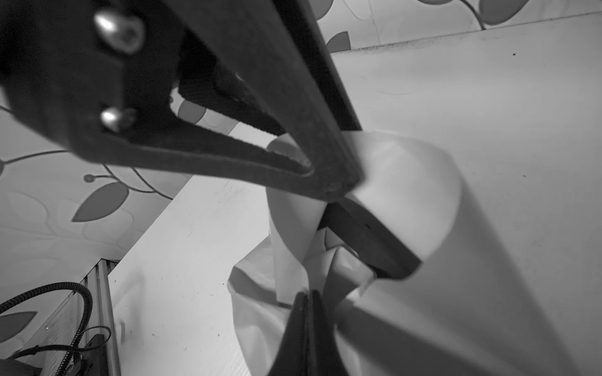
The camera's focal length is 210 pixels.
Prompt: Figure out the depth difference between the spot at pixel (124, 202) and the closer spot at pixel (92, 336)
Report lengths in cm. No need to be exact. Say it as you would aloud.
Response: fifteen centimetres

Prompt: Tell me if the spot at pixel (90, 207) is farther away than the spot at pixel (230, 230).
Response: yep

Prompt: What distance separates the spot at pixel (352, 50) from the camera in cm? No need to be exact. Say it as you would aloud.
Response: fifty centimetres

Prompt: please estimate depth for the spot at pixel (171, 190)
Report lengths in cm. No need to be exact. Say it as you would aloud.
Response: fifty-seven centimetres

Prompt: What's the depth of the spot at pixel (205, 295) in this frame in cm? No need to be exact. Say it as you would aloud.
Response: thirty-one centimetres

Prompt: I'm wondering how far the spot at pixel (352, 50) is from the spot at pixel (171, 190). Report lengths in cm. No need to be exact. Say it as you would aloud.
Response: fifty-seven centimetres

